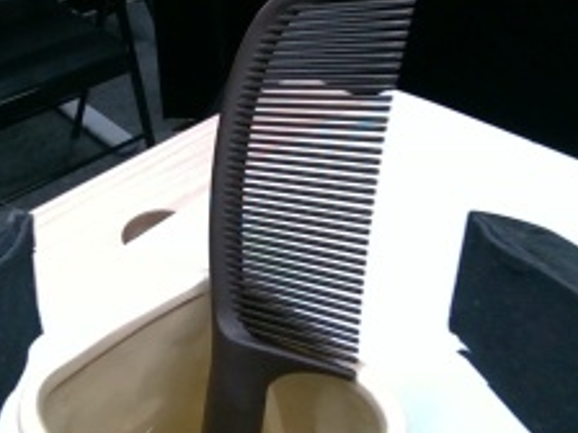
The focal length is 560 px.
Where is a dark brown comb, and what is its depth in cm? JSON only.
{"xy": [305, 179], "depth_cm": 14.1}
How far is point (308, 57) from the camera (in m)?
0.133
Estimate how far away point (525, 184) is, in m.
0.386
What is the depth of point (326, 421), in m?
0.181
